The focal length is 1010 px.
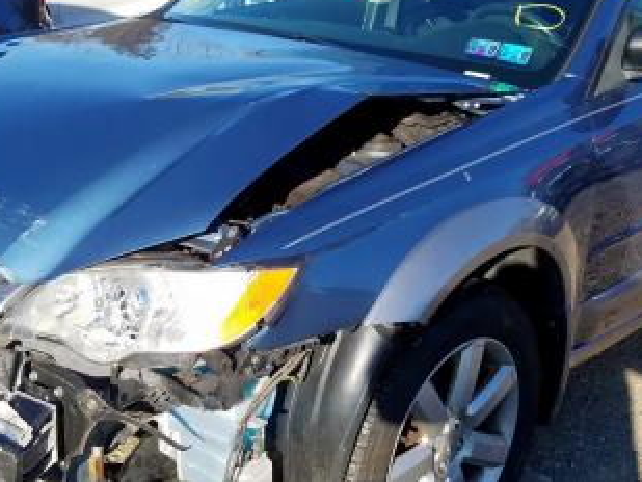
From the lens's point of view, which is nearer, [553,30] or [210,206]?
[210,206]

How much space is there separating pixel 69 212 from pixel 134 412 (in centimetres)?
44

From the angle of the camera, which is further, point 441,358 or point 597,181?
point 597,181

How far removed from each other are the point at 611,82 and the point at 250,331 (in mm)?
1422

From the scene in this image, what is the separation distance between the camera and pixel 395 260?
2201mm

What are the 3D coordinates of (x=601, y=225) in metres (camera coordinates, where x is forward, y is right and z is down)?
(2.87, 0.79, -0.05)

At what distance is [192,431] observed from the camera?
2.09 metres

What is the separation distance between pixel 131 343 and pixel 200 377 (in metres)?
0.15

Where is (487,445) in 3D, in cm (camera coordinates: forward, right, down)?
(266, 43, 53)

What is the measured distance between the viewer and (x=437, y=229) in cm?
229

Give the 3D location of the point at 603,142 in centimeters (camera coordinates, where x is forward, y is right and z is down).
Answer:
(278, 78, -27)

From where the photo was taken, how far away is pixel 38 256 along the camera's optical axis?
6.65ft

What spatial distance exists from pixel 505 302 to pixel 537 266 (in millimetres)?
161

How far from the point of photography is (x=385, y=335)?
2.19 meters

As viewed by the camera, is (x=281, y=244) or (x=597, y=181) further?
(x=597, y=181)

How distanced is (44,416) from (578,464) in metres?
1.86

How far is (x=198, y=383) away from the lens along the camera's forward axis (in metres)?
2.04

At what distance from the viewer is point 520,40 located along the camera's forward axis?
2924 mm

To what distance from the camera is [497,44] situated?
2943 millimetres

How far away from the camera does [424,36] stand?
10.1 ft

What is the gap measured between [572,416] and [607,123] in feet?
3.75
